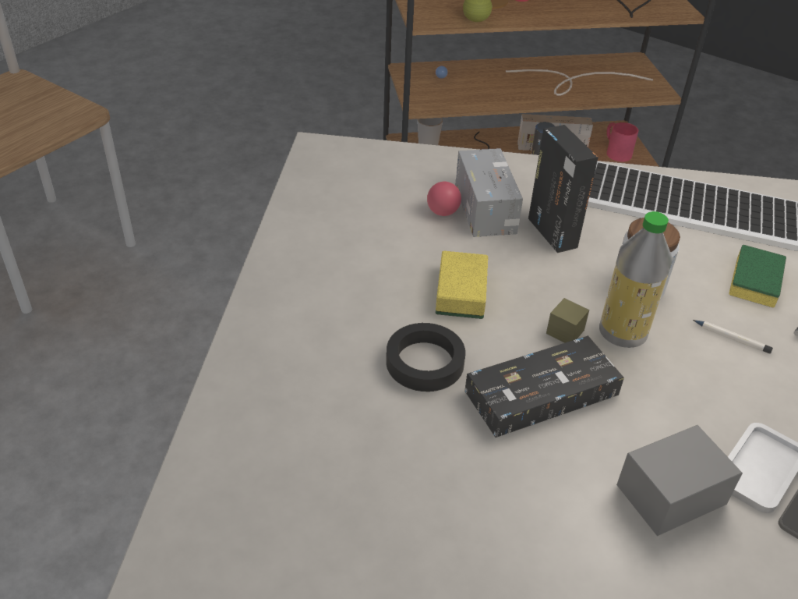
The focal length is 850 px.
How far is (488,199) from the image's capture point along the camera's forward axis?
133.2cm

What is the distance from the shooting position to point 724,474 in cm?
96.3

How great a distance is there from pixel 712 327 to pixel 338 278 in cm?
55.2

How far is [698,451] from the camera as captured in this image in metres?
0.985

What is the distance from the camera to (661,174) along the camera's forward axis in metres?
1.507

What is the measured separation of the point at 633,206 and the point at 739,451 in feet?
1.666

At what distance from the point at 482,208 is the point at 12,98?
64.90 inches

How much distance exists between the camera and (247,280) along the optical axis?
4.189 ft

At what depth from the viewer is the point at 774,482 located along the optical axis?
1.031m

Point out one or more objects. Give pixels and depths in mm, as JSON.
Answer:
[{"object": "box", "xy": [678, 479], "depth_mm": 955}]

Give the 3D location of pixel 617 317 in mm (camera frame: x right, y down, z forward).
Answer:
(302, 25, 1173)

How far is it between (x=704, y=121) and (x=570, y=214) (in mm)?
2306

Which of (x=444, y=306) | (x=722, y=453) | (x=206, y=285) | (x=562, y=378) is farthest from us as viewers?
(x=206, y=285)

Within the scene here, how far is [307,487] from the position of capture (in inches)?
39.59

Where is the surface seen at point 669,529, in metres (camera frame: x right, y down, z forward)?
(0.311, 0.265, 0.977)

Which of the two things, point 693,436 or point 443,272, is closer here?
point 693,436

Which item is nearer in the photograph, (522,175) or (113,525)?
(522,175)

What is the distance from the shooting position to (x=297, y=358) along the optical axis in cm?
116.1
